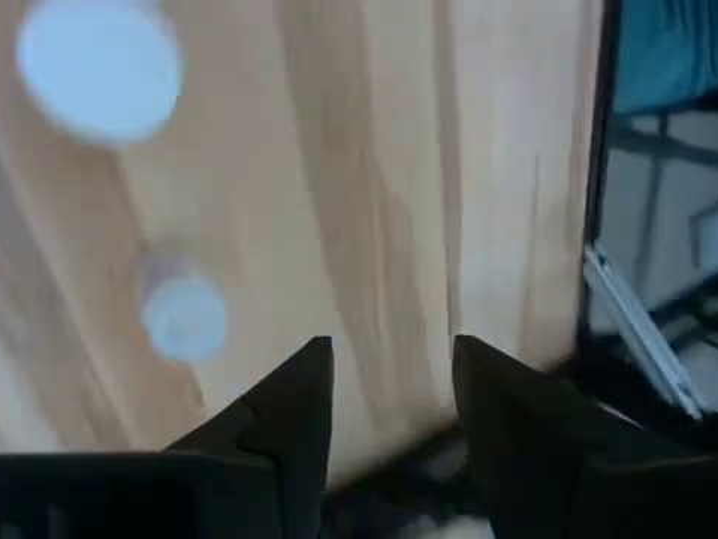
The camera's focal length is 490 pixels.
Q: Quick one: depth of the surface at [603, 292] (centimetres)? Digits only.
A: 40.6
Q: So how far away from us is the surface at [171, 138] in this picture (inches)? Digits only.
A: 8.8
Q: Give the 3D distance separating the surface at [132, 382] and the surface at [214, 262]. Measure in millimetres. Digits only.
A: 78
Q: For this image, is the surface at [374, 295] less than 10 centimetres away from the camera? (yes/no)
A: No.
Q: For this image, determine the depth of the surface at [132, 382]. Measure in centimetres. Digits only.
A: 25.4
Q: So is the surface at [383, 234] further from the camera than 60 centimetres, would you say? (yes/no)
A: No.
